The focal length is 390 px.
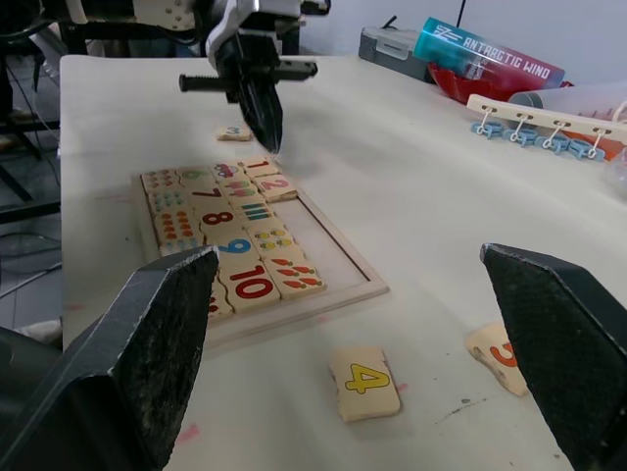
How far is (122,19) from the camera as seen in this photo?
0.34 meters

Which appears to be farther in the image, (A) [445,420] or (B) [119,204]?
(B) [119,204]

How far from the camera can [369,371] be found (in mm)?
181

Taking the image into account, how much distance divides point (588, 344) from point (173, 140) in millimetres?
398

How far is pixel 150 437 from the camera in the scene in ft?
0.21

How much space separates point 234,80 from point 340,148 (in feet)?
0.42

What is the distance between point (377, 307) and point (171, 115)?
0.36 metres

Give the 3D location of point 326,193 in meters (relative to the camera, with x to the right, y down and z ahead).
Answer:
(0.012, -0.034, 0.323)

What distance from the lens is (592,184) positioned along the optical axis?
0.38m

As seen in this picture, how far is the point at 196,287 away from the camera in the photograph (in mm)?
87

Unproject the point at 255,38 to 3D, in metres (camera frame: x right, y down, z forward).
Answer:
(-0.047, -0.160, 0.310)

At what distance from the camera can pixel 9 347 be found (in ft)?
1.08

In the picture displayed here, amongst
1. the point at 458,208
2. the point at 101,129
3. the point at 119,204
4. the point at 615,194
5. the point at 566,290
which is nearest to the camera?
the point at 566,290

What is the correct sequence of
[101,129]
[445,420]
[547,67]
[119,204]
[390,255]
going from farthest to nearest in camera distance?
1. [547,67]
2. [101,129]
3. [119,204]
4. [390,255]
5. [445,420]

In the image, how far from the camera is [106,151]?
1.191 feet

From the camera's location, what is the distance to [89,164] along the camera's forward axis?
1.112 ft

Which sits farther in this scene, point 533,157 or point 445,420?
point 533,157

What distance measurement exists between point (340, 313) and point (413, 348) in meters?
0.04

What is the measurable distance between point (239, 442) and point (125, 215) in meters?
0.19

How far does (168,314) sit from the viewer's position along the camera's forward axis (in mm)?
71

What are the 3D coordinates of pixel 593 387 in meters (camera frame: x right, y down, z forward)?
(0.047, 0.026, 0.063)

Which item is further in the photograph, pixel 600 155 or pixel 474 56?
pixel 474 56

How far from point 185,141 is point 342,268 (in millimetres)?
242
